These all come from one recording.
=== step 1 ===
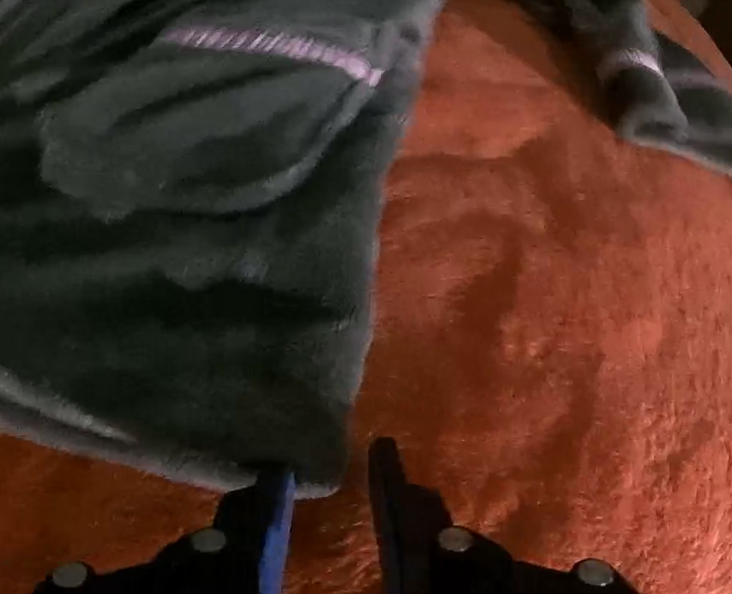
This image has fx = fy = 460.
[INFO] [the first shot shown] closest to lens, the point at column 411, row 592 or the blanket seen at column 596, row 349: point at column 411, row 592
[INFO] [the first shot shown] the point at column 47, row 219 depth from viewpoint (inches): 5.7
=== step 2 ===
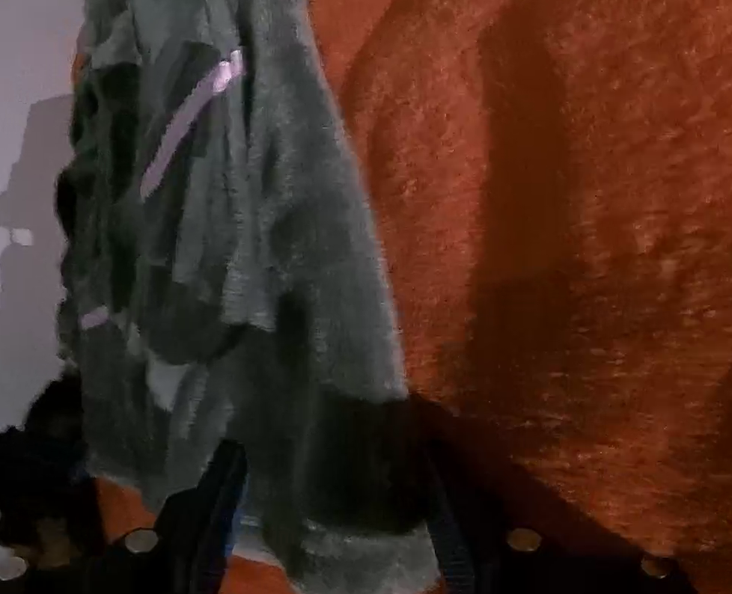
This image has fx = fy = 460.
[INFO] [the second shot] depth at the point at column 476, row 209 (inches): 3.9
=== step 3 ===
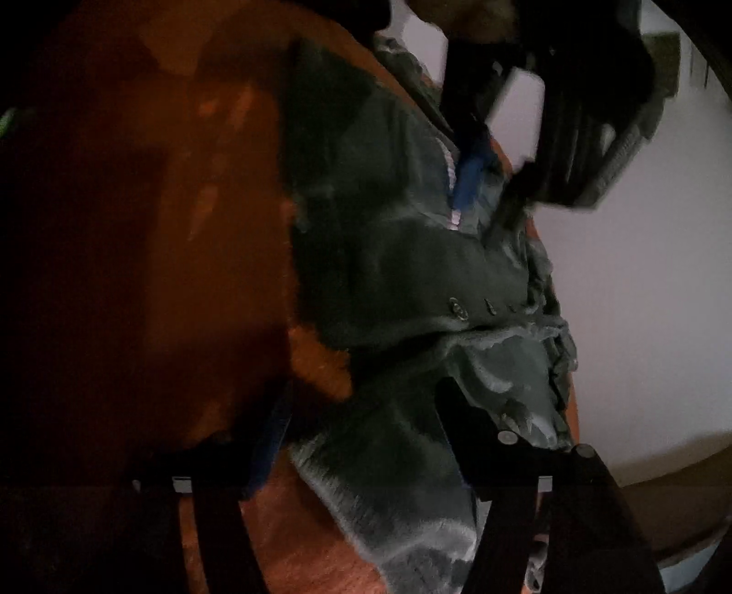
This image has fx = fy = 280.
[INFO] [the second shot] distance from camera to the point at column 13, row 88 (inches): 37.6
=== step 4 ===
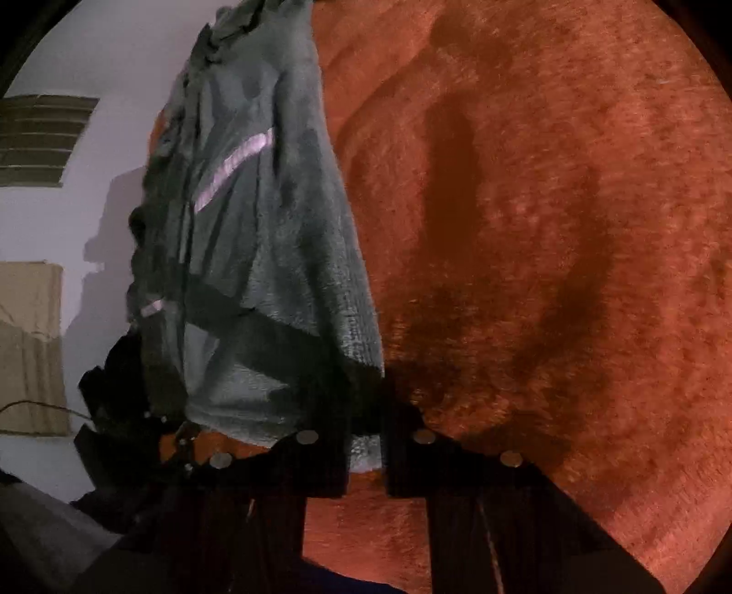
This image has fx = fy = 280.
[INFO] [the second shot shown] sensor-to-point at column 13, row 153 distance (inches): 37.5
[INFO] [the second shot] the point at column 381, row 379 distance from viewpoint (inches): 4.4
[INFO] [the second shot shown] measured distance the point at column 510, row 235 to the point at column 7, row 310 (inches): 47.6
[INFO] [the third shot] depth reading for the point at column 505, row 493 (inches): 2.1
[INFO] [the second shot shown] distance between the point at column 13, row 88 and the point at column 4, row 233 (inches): 18.5
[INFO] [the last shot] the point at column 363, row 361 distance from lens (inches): 4.0
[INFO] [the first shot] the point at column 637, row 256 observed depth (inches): 8.1
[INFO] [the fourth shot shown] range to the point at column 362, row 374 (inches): 3.9
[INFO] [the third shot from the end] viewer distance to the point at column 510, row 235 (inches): 3.6
